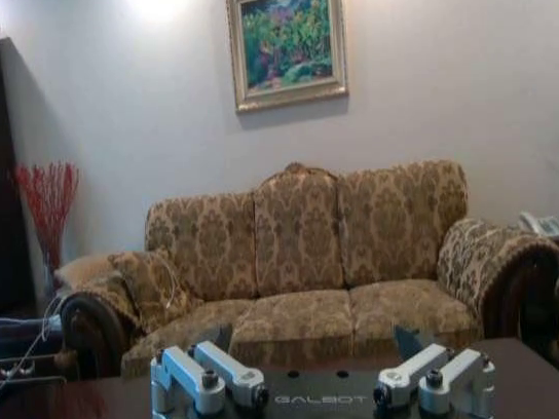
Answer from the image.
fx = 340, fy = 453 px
point (293, 304) range from camera: 6 ft
depth reading for point (475, 200): 7 ft
point (509, 65) camera range: 7 ft
depth of point (364, 289): 6 ft
point (406, 301) distance from viewpoint: 5 ft
nearer item, point (299, 342) vs point (92, 184): Point (299, 342)
